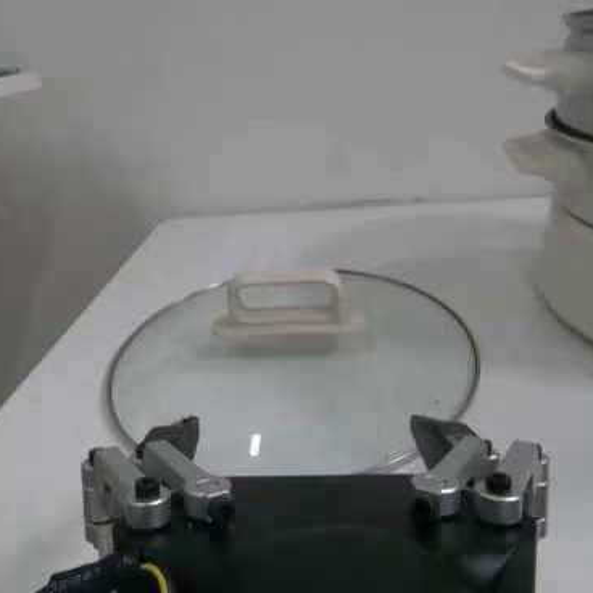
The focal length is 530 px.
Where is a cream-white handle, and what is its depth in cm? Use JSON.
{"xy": [561, 71], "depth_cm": 34.1}
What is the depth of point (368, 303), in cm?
47.5
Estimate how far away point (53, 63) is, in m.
0.675
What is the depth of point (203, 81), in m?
0.669
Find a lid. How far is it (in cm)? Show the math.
Pixel: (303, 358)
Edges: (106, 379), (477, 366)
Size in pixels = sqrt((477 - 106)**2 + (379 - 366)**2) = 371 px
Physical size ~ 27.7 cm
Distance = focal length * physical size / size in pixels = 530 * 27.7 / 371 = 39.6 cm
